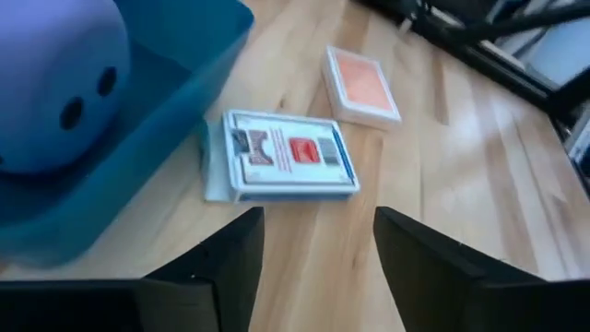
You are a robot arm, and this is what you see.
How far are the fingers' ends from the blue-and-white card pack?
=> Approx. 10.2cm
